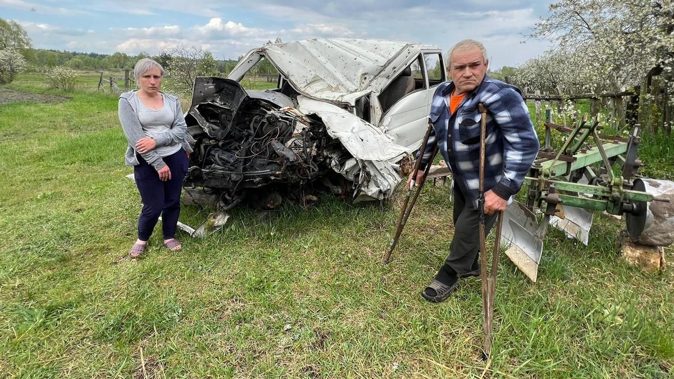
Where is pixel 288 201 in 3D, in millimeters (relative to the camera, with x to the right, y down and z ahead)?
(-539, 133, 3957)

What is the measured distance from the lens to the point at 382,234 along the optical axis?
145 inches

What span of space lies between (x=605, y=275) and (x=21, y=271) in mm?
4978

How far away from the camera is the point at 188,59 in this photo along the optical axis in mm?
12484

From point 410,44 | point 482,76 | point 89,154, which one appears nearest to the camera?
point 482,76

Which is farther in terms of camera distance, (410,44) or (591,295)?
(410,44)

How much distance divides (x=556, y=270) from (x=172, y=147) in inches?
132

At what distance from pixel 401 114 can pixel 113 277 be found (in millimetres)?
3793

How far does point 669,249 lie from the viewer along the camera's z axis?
10.8 feet

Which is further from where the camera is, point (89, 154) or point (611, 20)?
point (89, 154)

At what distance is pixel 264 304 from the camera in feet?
8.77

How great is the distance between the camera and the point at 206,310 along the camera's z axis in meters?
2.63

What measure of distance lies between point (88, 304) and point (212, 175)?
1380mm

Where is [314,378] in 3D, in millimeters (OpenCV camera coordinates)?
(-131, 1117, 2084)

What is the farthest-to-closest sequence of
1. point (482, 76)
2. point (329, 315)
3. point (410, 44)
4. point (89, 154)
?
1. point (89, 154)
2. point (410, 44)
3. point (329, 315)
4. point (482, 76)

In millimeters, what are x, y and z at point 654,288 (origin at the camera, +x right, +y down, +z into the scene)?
(2472, 771, 2746)

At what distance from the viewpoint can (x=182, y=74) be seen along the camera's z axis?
493 inches

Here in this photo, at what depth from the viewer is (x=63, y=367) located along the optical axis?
2.14m

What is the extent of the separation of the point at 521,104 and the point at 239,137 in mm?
2568

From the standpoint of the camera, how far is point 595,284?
9.17ft

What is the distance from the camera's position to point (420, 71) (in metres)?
5.62

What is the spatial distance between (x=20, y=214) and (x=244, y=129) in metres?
2.99

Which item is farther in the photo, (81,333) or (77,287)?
(77,287)
